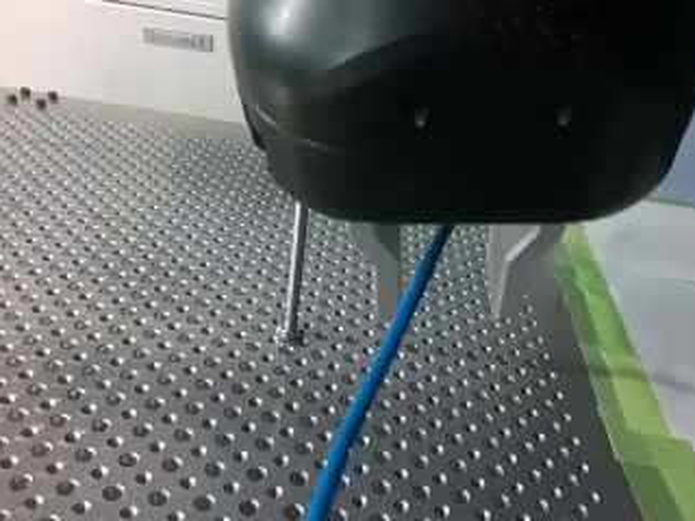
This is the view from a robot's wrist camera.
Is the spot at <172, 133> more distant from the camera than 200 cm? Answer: no
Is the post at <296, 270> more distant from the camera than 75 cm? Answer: no
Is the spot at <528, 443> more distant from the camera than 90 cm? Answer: no
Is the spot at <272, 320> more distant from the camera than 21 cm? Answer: yes
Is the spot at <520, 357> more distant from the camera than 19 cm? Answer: yes
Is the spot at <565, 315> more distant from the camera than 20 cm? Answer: yes
